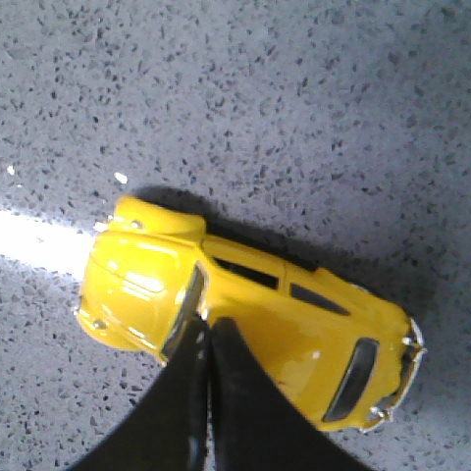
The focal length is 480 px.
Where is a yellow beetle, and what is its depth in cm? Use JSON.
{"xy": [340, 348], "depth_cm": 12.9}
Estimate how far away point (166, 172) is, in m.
0.163
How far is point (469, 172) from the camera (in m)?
0.155
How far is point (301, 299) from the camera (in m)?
0.130
